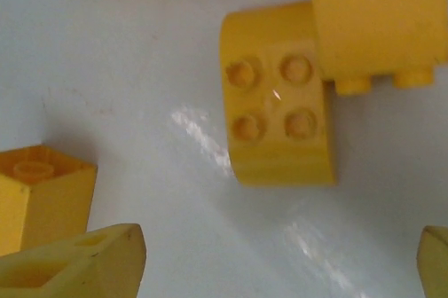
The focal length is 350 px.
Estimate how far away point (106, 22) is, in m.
0.14
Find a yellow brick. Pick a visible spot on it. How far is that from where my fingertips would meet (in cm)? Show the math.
Where the fingertips would meet: pixel (281, 242), depth ≈ 9.4 cm
Yellow brick: pixel (279, 139), depth ≈ 10.6 cm
Ahead = object depth − fingertip depth = 10.6 − 9.4 = 1.2 cm
Right of the fingertips ≈ 0.0 cm
Down from the fingertips ≈ -2.7 cm
Total distance = √(ahead² + right² + down²) = √(1.2² + 0.0² + (-2.7)²) = 3.0 cm
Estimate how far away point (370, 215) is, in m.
0.12
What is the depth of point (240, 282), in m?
0.14
